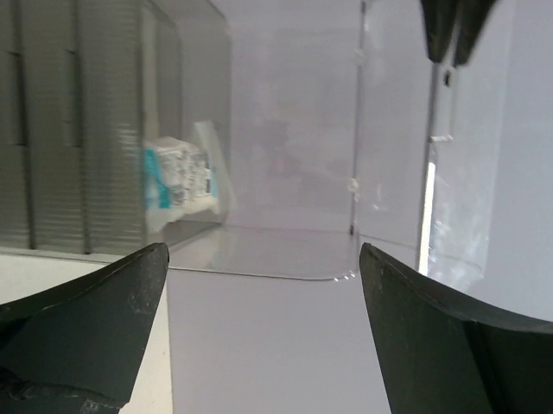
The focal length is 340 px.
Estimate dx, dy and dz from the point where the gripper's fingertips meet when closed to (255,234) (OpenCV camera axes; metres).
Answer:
(-0.018, 0.009, 0.237)

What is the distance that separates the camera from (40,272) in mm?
351

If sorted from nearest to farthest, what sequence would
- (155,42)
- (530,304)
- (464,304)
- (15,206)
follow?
(464,304), (15,206), (155,42), (530,304)

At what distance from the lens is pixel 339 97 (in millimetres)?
370

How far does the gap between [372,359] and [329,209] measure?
0.344 metres

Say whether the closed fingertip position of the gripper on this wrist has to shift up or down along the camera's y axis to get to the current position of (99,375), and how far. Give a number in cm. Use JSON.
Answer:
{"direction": "down", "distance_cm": 2.9}

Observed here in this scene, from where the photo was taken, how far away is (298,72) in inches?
14.79

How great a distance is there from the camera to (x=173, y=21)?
1.076 feet

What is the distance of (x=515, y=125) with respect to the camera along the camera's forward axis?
388 millimetres

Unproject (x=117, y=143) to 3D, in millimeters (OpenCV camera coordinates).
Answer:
(-117, -51, 248)

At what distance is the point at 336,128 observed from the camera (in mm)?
376

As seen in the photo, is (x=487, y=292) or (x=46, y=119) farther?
(x=487, y=292)

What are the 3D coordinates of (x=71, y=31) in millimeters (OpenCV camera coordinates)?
(-145, -128, 236)

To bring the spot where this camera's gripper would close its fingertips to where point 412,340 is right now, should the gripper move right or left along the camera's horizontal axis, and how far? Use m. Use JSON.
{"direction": "right", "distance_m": 0.043}

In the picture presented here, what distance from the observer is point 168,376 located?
654 mm

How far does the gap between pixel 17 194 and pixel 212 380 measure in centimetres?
52.8

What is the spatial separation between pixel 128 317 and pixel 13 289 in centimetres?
29.8

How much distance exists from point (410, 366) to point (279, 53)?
1.184 ft

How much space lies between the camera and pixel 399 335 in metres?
0.100

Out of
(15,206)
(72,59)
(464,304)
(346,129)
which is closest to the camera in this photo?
(464,304)

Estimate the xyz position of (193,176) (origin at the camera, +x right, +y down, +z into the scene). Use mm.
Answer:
(-82, -35, 334)

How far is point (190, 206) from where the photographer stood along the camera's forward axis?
0.339m

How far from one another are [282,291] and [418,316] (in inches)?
20.40

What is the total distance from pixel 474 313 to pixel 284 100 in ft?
1.142

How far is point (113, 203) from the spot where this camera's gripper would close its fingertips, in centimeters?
16.3

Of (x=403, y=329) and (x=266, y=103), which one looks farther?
(x=266, y=103)

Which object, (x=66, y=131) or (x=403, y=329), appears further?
(x=66, y=131)
